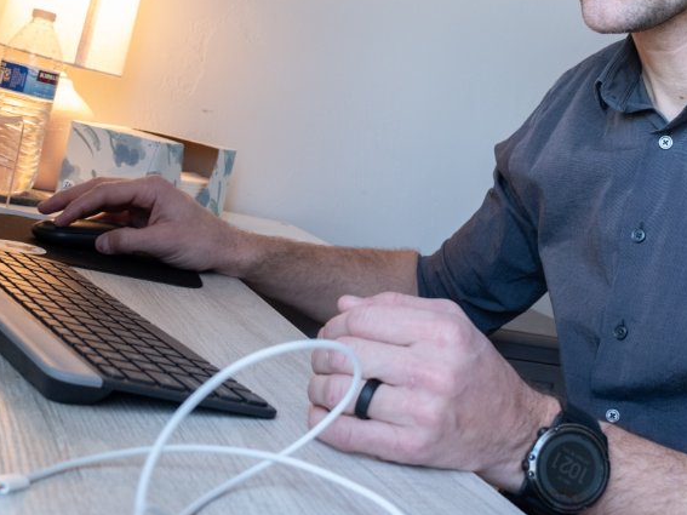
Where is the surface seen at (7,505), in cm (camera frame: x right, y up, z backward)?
(-14, -10, -50)

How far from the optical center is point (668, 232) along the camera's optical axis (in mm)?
1080

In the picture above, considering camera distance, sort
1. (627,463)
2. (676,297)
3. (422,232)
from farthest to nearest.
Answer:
(422,232) > (676,297) > (627,463)

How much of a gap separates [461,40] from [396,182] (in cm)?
30

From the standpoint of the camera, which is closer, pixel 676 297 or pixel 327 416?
pixel 327 416

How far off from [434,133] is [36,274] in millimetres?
1326

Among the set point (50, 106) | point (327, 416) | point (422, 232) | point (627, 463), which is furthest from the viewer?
point (422, 232)

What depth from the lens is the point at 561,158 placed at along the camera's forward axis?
4.17ft

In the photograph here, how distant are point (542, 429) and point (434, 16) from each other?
149 centimetres

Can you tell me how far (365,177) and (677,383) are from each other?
3.74 ft

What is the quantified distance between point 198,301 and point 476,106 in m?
1.22

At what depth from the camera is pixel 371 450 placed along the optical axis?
0.68 meters

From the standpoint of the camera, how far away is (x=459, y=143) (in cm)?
219

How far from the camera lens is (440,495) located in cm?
65

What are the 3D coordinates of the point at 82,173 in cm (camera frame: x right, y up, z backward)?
(-36, 12, -163)

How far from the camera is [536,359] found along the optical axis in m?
1.63

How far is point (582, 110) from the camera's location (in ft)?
4.27

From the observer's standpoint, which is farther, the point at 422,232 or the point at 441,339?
the point at 422,232

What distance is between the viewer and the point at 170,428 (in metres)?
0.52

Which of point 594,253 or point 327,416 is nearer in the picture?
point 327,416

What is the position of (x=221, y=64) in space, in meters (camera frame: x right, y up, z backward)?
(-0.21, 0.33, -1.98)

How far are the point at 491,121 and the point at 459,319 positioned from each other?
1.56 metres

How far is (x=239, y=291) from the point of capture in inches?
46.8
